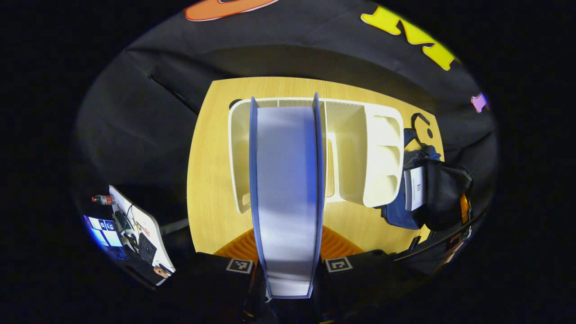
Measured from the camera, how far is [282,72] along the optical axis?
402mm

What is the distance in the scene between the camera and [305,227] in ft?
0.292

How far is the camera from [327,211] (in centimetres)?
37.5

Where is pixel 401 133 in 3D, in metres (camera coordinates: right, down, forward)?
(0.244, -0.073, 0.228)

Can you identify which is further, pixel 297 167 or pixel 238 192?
pixel 238 192

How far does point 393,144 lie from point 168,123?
862 millimetres

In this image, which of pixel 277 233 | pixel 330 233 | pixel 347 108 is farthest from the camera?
pixel 347 108

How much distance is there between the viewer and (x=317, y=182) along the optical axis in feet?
0.301

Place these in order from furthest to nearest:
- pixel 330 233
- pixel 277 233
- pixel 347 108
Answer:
1. pixel 347 108
2. pixel 330 233
3. pixel 277 233

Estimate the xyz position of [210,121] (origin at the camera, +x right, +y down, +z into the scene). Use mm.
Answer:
(-261, -160, 412)

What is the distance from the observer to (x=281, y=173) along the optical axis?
0.093m

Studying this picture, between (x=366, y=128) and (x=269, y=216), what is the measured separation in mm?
239

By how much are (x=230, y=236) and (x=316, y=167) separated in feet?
1.371

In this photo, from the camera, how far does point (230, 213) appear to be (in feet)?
1.224

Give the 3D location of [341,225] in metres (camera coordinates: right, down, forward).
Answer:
(0.163, 0.213, 0.372)

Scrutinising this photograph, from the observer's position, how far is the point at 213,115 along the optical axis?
41.6cm

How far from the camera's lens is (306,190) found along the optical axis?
0.300 feet

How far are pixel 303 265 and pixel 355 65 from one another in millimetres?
527

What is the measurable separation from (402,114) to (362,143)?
41.9 centimetres

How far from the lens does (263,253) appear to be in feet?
0.282

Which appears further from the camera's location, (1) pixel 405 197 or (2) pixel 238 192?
(1) pixel 405 197

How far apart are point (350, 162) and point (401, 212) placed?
0.334 meters

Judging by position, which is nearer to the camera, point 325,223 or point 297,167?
point 297,167
